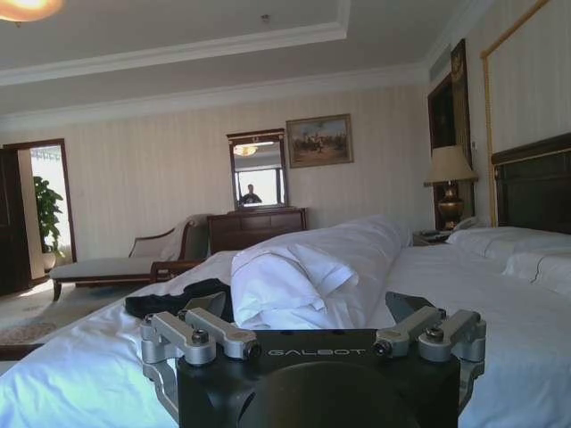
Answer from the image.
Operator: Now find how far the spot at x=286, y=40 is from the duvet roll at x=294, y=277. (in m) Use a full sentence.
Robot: The actual distance between the duvet roll at x=294, y=277 and the spot at x=286, y=40 is close to 3.10 m.
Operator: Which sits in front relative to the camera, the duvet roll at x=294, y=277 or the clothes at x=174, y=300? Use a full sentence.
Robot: Looking at the duvet roll at x=294, y=277 and the clothes at x=174, y=300, the camera sits closer to the duvet roll.
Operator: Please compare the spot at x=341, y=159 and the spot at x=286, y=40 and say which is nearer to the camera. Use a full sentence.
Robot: Of the spot at x=341, y=159 and the spot at x=286, y=40, the camera is closer to the spot at x=286, y=40.
